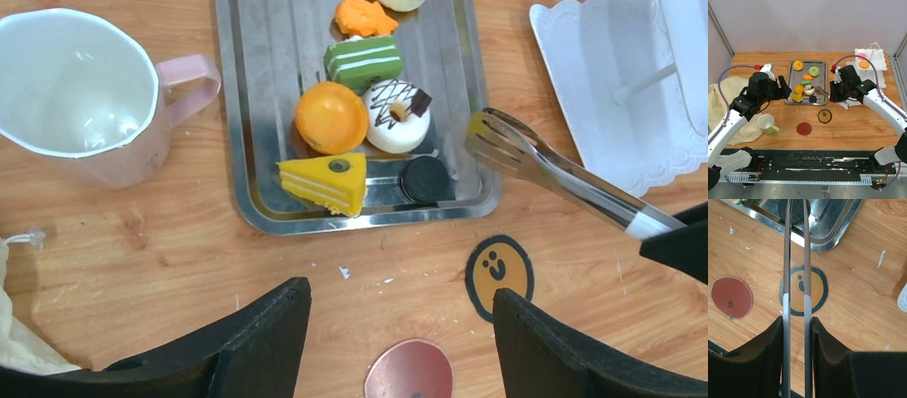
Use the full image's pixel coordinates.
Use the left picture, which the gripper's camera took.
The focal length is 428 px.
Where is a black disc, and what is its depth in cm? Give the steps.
Position in the image: (426, 179)
Endpoints: (418, 158), (430, 203)
Size in pixels = √((430 − 418)² + (203 − 158)²) = 47 px
Real size ≈ 4.5 cm
Distance from the camera = focal length × real size ÷ size in pixels = 428 × 4.5 ÷ 47 = 41.0 cm
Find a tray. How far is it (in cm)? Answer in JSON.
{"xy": [242, 178], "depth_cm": 35.0}
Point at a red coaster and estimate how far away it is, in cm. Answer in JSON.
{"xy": [409, 384], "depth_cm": 38.9}
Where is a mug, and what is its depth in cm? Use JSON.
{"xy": [66, 89], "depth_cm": 27.7}
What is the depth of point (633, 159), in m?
0.53
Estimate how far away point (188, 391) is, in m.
0.07
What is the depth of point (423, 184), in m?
0.40
